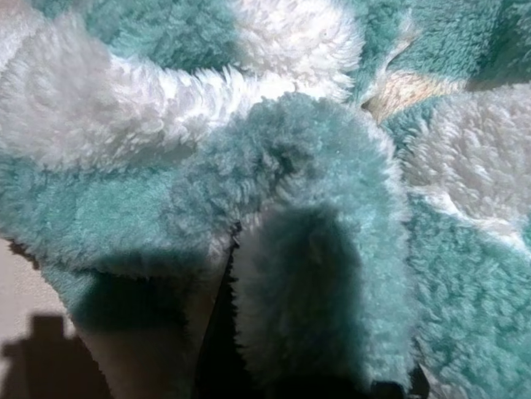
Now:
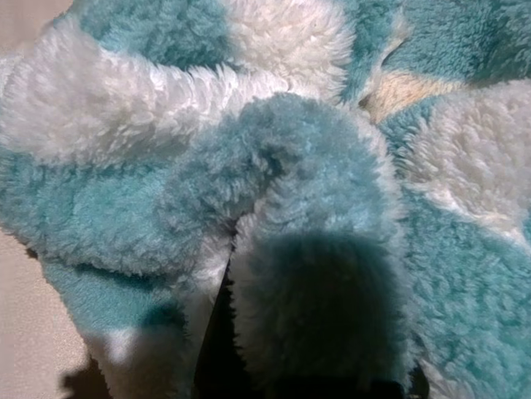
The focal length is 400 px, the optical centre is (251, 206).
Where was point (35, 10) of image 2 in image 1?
out of view
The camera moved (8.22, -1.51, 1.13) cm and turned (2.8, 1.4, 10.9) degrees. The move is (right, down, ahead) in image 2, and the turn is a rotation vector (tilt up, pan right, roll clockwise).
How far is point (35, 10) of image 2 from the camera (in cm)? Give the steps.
Same point in image 1: out of view, so can't triangulate
Depth ≈ 15.6 cm
